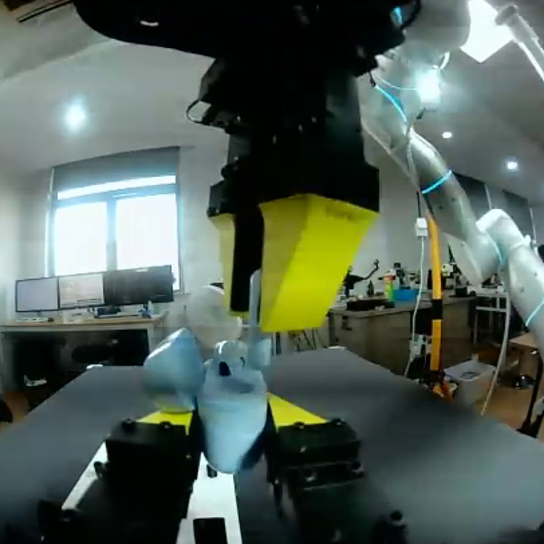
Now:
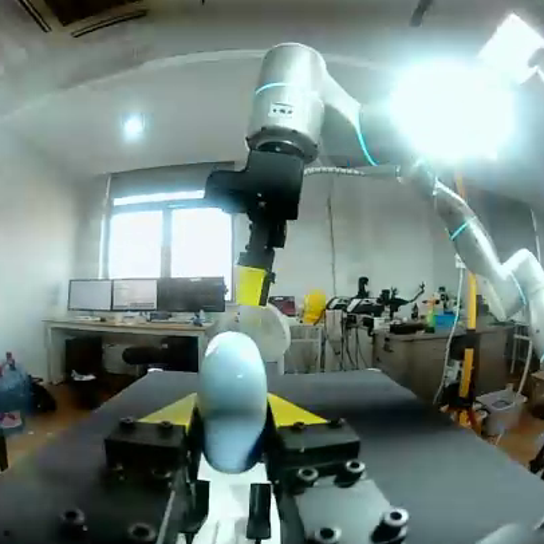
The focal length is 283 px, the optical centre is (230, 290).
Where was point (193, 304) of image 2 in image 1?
[141, 296]
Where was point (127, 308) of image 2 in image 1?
[75, 306]
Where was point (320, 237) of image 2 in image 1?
hidden
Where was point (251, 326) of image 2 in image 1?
[200, 312]
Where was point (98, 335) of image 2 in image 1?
[48, 336]
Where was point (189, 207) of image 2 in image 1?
[133, 195]
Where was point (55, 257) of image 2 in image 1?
[0, 258]
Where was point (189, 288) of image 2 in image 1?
[136, 280]
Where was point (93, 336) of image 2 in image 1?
[43, 338]
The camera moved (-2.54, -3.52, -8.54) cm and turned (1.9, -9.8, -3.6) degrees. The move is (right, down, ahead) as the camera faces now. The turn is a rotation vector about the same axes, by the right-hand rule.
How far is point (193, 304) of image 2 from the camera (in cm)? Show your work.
Match in image 1: (141, 296)
Lens distortion: small
Corrected for the turn = (141, 296) rotated by (-1.9, 9.8, 3.6) degrees = (191, 301)
Disparity in y = 301 - 304 = -3 px, too small to triangulate
Depth ≈ 261.5 cm
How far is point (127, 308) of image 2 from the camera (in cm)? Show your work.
Match in image 1: (75, 306)
Lens distortion: too large to triangulate
Depth ≈ 264.3 cm
